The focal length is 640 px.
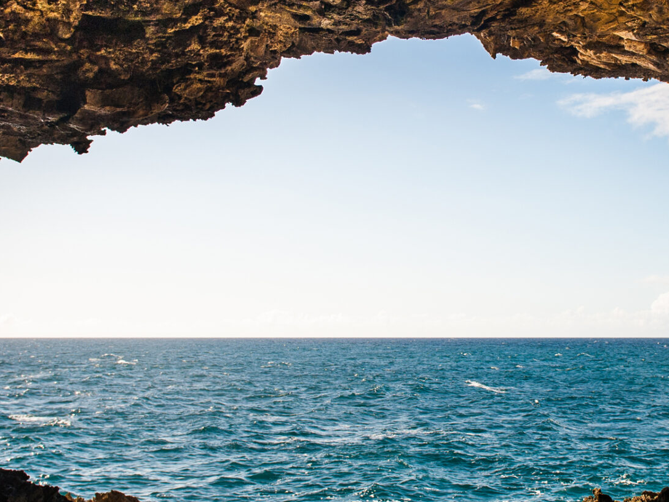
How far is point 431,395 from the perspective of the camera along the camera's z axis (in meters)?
53.0

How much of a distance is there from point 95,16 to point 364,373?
73869 mm

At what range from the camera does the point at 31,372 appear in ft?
295

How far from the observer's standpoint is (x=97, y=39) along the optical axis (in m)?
10.1

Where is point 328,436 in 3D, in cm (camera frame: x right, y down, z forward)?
(13, 963, 3424)

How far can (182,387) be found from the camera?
6398cm

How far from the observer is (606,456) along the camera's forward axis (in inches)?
1010

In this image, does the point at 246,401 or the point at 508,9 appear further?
the point at 246,401

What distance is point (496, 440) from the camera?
101 feet

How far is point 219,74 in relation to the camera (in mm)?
11172

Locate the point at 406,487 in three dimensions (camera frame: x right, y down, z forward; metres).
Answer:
(2.80, 8.38, 22.78)

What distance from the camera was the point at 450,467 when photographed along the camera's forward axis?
25.5 m

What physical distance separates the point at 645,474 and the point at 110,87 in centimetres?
2188

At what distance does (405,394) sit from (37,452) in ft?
99.1

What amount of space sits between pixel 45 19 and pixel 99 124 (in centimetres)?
283

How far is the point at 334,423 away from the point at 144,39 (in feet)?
105

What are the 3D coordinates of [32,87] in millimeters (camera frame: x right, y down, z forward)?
(-4557, -2604, 11222)

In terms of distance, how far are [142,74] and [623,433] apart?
2992 cm

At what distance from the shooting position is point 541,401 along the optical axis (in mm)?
47155
